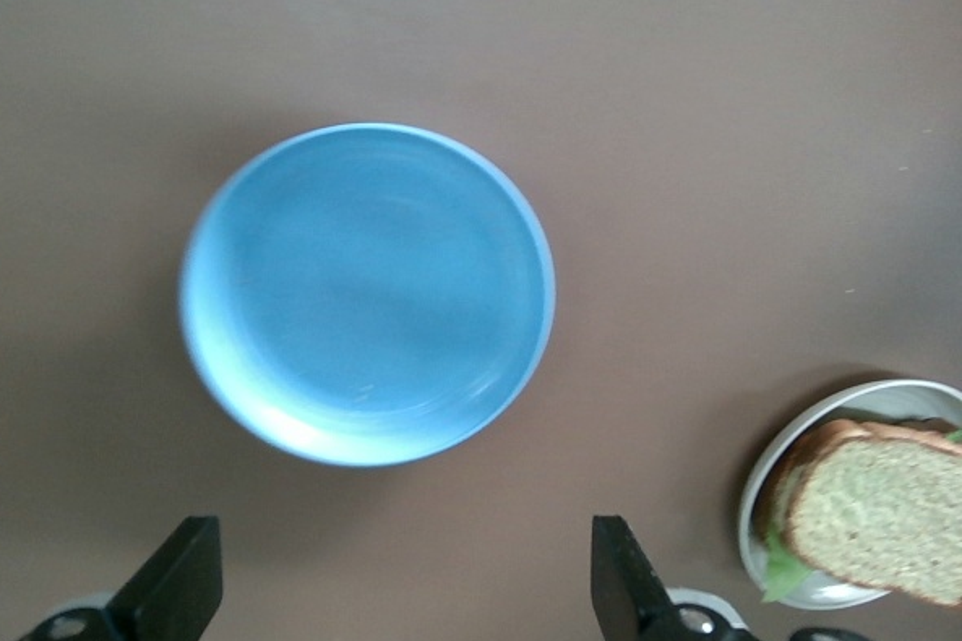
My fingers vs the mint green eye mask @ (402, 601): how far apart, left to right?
No mint green eye mask in view
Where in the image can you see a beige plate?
(755, 482)
